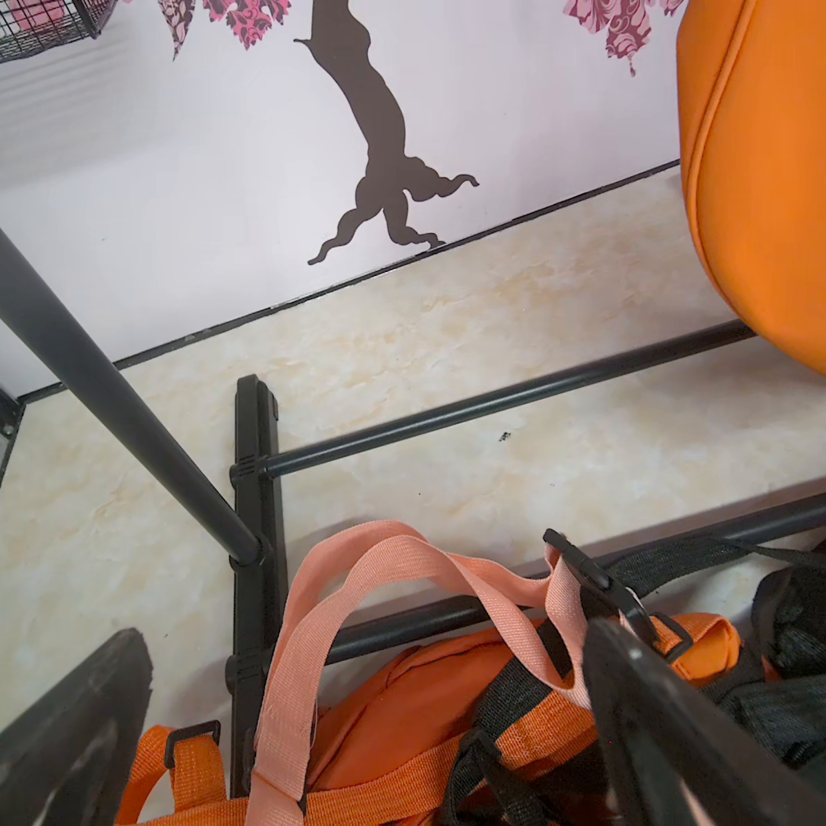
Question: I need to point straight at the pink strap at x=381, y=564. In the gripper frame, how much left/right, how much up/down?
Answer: Right by 1.5 cm, down by 14.1 cm

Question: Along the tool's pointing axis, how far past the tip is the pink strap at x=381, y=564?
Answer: 16.2 cm

